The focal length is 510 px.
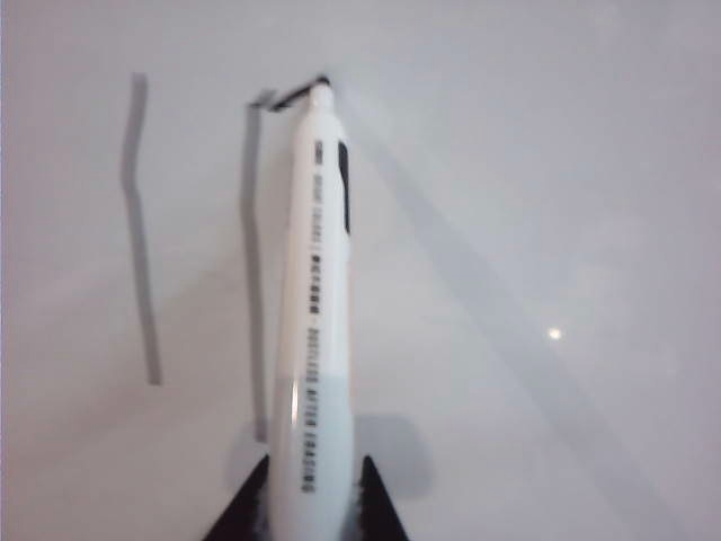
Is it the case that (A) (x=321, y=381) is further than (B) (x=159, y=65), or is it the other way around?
(B) (x=159, y=65)

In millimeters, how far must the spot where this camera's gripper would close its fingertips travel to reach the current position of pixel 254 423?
119

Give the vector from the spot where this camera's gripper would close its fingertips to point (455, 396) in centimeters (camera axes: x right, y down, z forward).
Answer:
(3.9, 0.6, 8.0)

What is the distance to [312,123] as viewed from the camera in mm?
106

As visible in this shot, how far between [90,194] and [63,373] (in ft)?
0.304

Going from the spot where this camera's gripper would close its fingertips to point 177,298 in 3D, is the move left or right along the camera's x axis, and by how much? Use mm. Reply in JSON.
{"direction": "left", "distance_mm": 62}

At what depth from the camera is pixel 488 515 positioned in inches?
7.47

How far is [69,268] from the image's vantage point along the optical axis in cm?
20.0

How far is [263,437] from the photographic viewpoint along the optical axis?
20.8cm

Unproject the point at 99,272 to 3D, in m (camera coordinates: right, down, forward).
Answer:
(-0.102, 0.001, 0.197)

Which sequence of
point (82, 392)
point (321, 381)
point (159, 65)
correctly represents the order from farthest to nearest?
point (82, 392), point (159, 65), point (321, 381)

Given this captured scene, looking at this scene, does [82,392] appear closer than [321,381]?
No

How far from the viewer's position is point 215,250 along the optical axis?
17.9 cm

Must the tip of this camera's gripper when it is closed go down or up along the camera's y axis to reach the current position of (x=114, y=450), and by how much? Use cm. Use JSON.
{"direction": "down", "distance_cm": 4.7}

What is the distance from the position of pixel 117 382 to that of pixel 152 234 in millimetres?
77

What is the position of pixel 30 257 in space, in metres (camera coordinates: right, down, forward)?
(-0.133, -0.004, 0.204)

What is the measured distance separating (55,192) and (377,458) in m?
0.154

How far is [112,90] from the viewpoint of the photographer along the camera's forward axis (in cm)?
16.7

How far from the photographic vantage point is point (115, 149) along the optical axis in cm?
17.3

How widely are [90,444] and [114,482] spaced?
24 mm

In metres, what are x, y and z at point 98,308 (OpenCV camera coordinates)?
(-0.107, 0.016, 0.205)

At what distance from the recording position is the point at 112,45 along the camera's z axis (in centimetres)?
16.3

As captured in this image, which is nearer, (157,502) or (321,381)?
(321,381)

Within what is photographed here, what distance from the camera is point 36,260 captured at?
0.204 metres

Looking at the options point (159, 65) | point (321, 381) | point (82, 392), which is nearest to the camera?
point (321, 381)

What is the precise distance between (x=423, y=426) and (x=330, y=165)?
11.3cm

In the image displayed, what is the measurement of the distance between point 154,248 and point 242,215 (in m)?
0.038
